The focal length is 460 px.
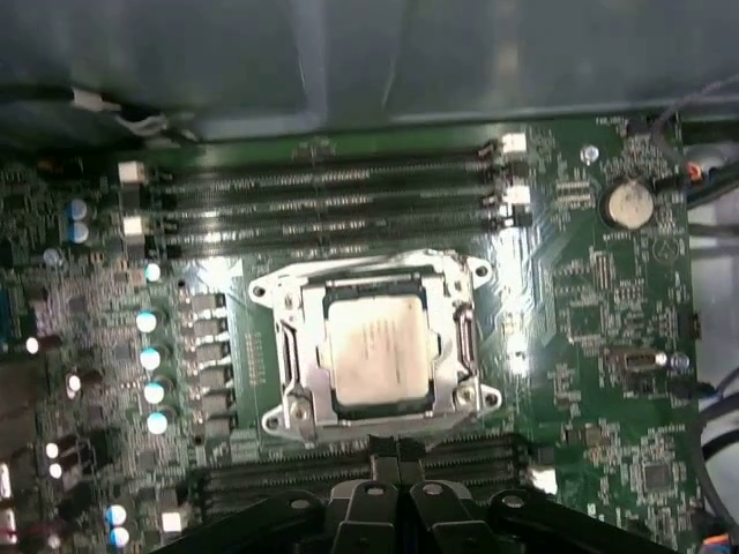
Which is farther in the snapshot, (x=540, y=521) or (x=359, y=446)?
(x=359, y=446)

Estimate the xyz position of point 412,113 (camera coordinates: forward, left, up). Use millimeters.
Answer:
(182, -18, 68)

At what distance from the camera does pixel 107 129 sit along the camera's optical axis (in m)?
0.168

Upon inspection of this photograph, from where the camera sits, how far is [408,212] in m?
0.193

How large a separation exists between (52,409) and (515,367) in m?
0.198

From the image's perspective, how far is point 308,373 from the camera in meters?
0.189

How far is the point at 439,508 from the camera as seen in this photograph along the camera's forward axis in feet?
0.345

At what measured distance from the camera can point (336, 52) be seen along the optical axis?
0.127m

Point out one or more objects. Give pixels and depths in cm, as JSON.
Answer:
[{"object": "green board", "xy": [601, 300], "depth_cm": 20.2}]

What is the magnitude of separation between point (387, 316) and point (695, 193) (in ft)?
0.519

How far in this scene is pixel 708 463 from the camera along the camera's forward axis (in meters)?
0.221

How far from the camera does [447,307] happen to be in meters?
0.191

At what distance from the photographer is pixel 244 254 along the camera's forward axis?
0.191 m

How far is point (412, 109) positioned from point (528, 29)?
2.41 inches

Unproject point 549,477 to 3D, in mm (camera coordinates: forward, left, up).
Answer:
(184, -74, -78)

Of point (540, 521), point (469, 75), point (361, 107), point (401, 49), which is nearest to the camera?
point (540, 521)

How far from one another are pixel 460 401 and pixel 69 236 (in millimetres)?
172

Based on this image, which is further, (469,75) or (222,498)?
(222,498)
